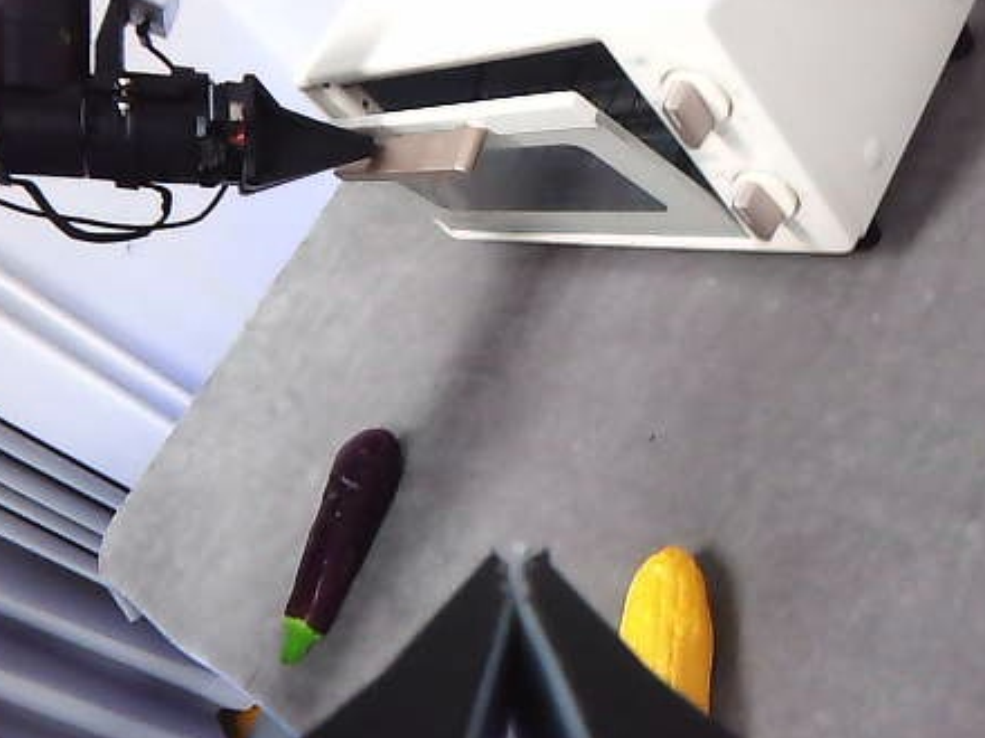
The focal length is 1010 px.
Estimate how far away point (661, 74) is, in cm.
46.1
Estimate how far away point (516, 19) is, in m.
0.52
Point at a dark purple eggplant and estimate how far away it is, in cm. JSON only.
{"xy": [343, 517], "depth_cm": 67.7}
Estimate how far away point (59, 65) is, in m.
0.52
